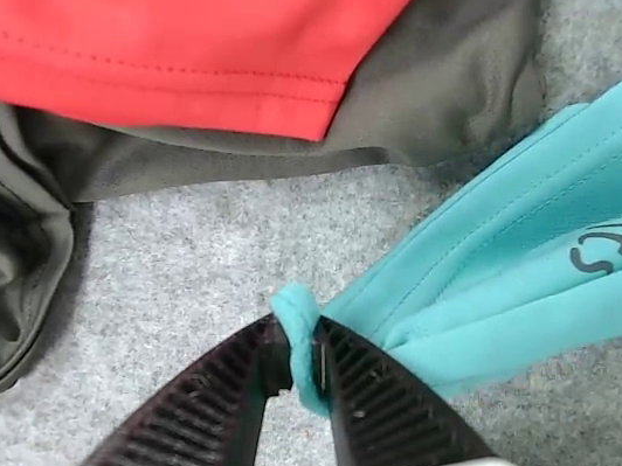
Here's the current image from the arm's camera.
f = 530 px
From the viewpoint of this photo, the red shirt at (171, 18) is 12.1cm away.
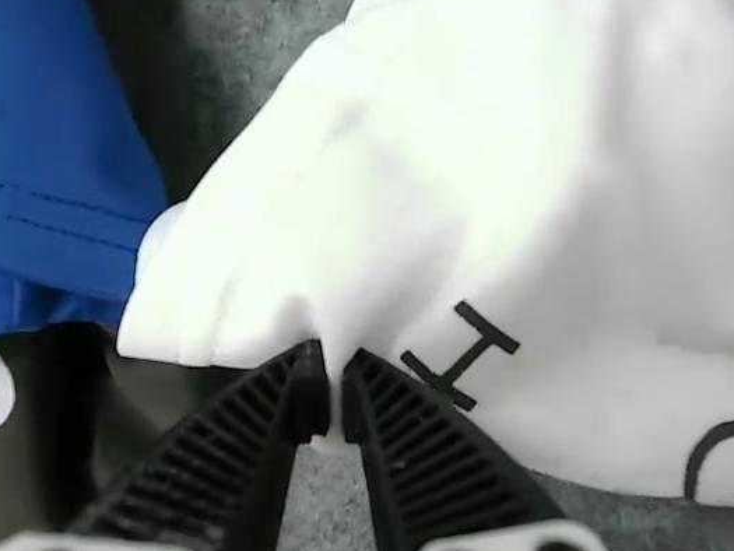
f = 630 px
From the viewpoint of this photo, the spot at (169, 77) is 17.1cm away.
